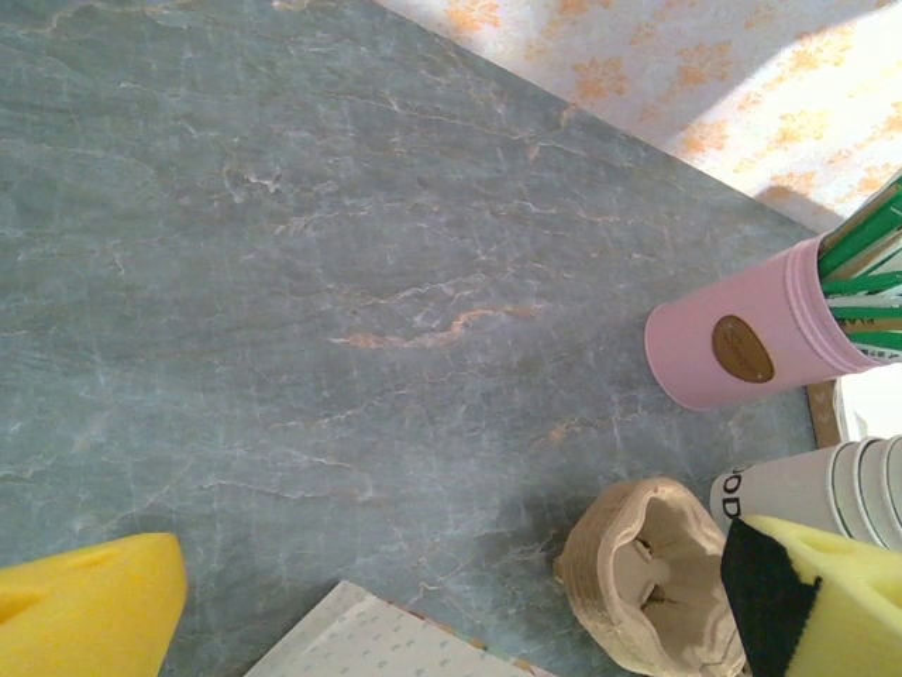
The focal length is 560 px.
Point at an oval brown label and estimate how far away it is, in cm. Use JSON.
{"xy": [740, 353], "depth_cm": 42.1}
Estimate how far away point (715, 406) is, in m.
0.489
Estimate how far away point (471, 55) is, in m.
0.515
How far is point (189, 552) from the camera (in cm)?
29.3
